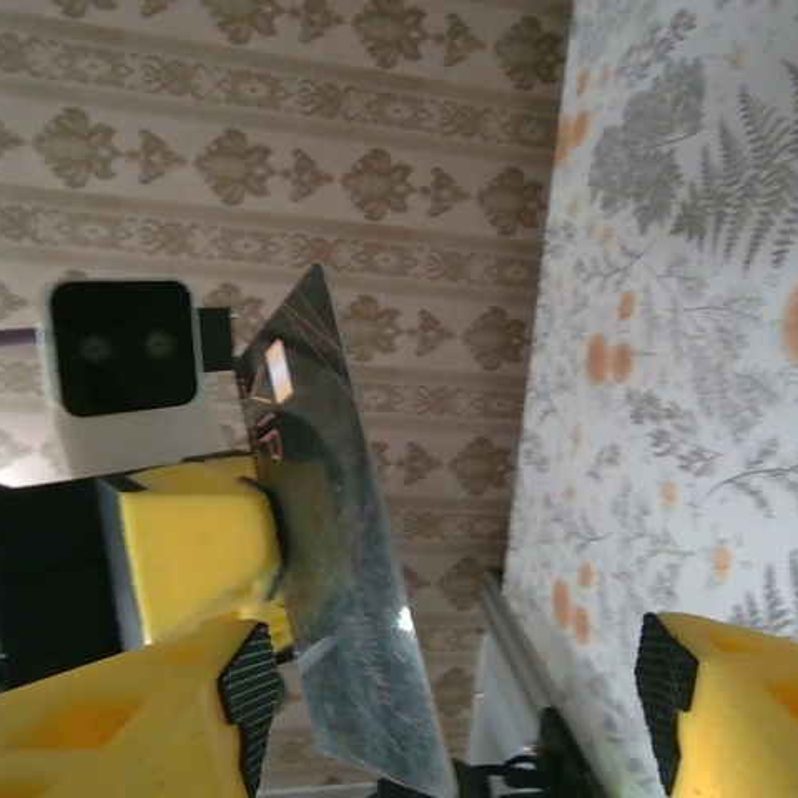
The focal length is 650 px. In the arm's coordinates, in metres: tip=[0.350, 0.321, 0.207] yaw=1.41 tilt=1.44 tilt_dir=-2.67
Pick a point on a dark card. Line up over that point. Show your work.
Dark card: pixel (336, 566)
Spot straight below the gripper: right of the picture
Error right in the picture: about -0.024 m
Error up in the picture: about 0.016 m
Picture right, in the arm's axes = (cos(yaw), sin(yaw)) = (cos(1.41), sin(1.41)) = (0.160, 0.987)
Picture up, in the arm's axes = (-sin(yaw), cos(yaw)) = (-0.987, 0.160)
Move = error right * picture right + error up * picture up = -0.024 * (0.160, 0.987) + 0.016 * (-0.987, 0.160) = (-0.020, -0.021) m
New position = tip + move = (0.350, 0.321) + (-0.020, -0.021) = (0.330, 0.300) m
Distance to move = sqrt((-0.020)^2 + (-0.021)^2) = 0.029 m
Lined up before moving (within 0.02 m)? 0.029 >= 0.02, so no
